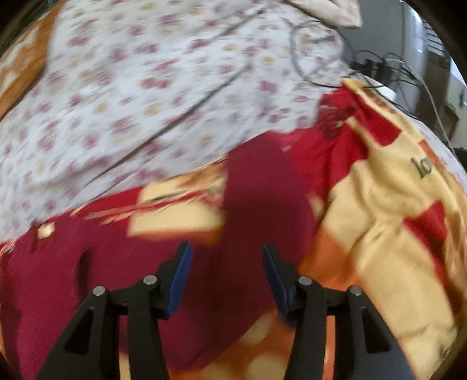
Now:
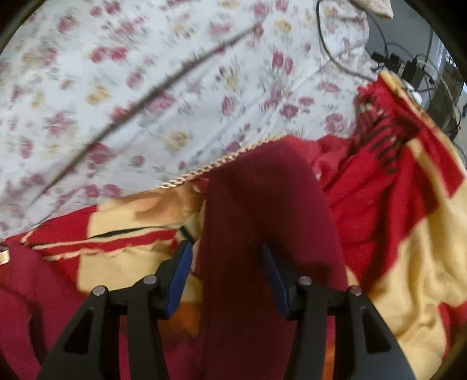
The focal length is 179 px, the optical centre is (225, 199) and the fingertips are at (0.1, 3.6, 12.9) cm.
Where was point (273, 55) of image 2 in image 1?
[261, 83]
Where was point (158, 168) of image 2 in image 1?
[191, 158]
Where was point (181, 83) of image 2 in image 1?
[205, 105]
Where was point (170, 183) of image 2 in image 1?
[198, 168]
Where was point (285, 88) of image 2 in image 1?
[270, 104]
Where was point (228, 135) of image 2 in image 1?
[236, 137]
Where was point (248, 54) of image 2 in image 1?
[245, 85]
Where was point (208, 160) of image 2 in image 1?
[223, 154]
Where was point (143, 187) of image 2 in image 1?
[181, 171]
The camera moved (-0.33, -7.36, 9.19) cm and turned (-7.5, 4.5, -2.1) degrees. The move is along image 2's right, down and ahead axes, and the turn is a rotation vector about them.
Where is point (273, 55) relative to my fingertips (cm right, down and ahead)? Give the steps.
Match in image 1: (261, 83)
Lens distortion: too large to triangulate
Depth by eye ≈ 15.0 cm
Right of the camera ≈ 5.5 cm
Down from the camera ≈ -16.4 cm
From the fingertips = (right, down, depth) - fingertips = (5.5, -16.4, 15.0) - (0.1, 3.6, 12.9) = (5.4, -20.0, 2.1) cm
Would the fingertips close on that exact spot? no
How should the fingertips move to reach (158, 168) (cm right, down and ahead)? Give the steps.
Match in image 1: (191, 158)
Lens distortion: small
Without the rotation = (191, 158) rotated by (7.5, -4.5, 2.1) degrees = (177, 130)
Disparity in y = 130 - 168 = -38 px
Pixels from centre = 130 - 199 = -69 px
Depth = (focal length * move down - pixels from centre * move ahead) / disparity = (179 * (-7.36) - (-69) * 9.19) / (-38) = (-1317.44 - (-634.11)) / (-38) = -683.33 / (-38) = 18.0 cm
Right of the camera ≈ -7.2 cm
Down from the camera ≈ -3.3 cm
From the fingertips = (right, down, depth) - fingertips = (-7.2, -3.3, 18.0) - (0.1, 3.6, 12.9) = (-7.3, -6.9, 5.1) cm
Would the fingertips close on that exact spot? no
